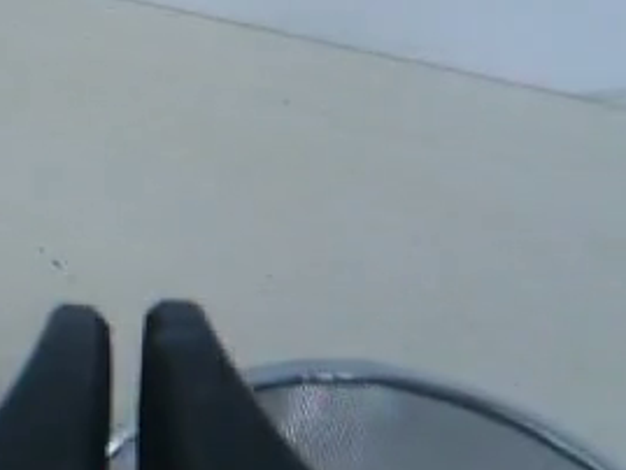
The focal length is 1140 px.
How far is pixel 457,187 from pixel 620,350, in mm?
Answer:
102 mm
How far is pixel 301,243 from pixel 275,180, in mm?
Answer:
40 mm
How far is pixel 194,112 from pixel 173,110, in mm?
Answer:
11 mm
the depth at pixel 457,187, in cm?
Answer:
55.4 cm
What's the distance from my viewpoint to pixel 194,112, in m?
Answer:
0.573 m
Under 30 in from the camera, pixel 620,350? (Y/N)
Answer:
Y
